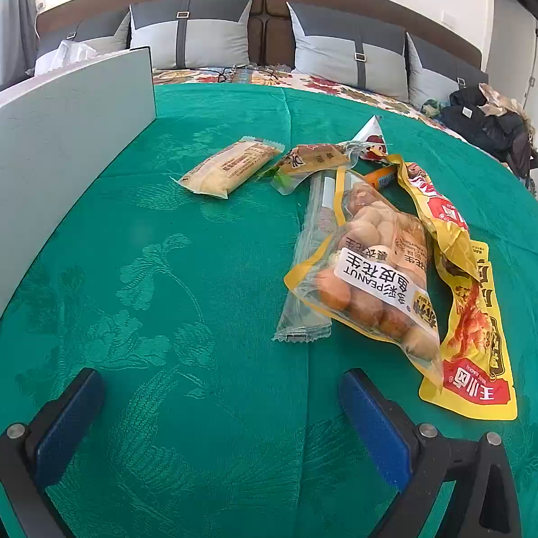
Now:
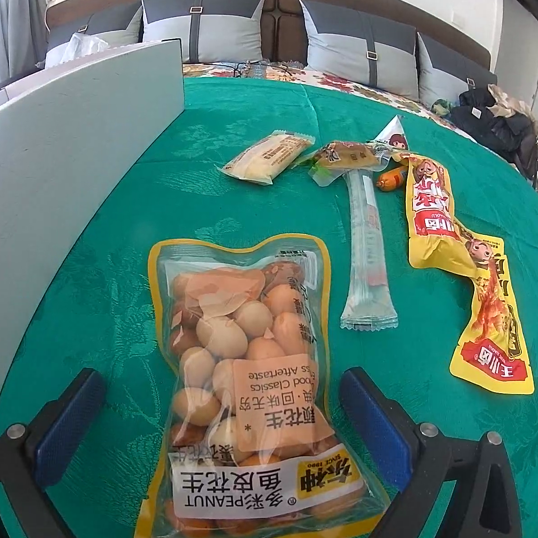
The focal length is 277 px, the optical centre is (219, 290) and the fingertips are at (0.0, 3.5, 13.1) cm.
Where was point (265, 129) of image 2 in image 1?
[233, 136]
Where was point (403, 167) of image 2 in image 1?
[380, 169]
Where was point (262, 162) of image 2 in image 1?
[220, 174]
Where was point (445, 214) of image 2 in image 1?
[424, 220]
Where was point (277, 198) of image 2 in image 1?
[232, 210]
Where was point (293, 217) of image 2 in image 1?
[246, 230]
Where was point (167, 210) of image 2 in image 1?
[119, 227]
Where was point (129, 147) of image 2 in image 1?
[88, 163]
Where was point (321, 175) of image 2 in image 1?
[284, 183]
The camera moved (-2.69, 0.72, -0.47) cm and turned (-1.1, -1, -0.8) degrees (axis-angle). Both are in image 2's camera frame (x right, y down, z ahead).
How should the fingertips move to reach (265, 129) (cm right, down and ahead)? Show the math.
Match in image 1: (233, 136)
Lens distortion: too large to triangulate
Estimated depth ≈ 24.9 cm
Right of the camera ≈ 4.7 cm
Down from the camera ≈ -16.6 cm
Offset = (right, down, depth) - fingertips = (4.7, -16.6, 24.9) - (0.0, 3.5, 13.1) = (4.7, -20.1, 11.8) cm
If I closed now, would that point be between the fingertips? no
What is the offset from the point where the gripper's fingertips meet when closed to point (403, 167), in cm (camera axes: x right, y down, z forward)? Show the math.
Match in image 1: (380, 169)
Lens distortion: too large to triangulate
Estimated depth ≈ 19.3 cm
Right of the camera ≈ 16.7 cm
Down from the camera ≈ -11.2 cm
Offset = (right, down, depth) - fingertips = (16.7, -11.2, 19.3) - (0.0, 3.5, 13.1) = (16.7, -14.7, 6.2) cm
If I closed now, would that point be between the fingertips? no
